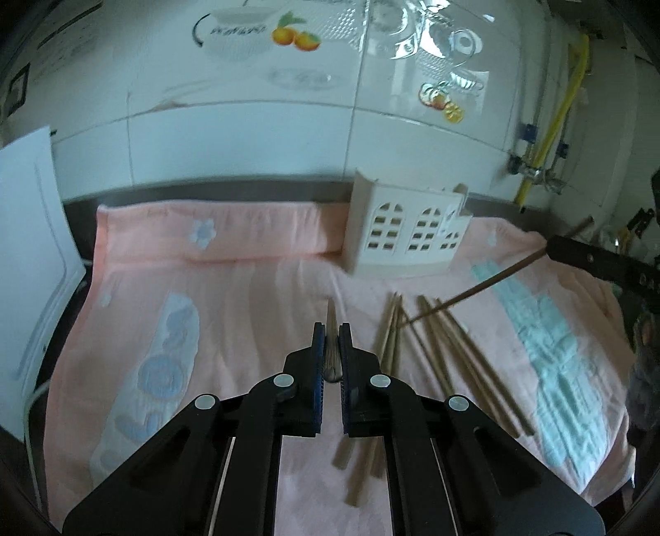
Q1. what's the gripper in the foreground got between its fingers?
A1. a thin wooden stick

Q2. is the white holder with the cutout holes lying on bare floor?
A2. no, it's on a pink cloth

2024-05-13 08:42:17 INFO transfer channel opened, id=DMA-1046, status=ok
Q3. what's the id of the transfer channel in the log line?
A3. DMA-1046

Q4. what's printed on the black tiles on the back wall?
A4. the tiles are actually white, and they have pictures of fruit and kitchenware on them.

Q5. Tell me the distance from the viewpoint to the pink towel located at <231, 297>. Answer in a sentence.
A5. The pink towel located at <231, 297> sits about 12 inches away.

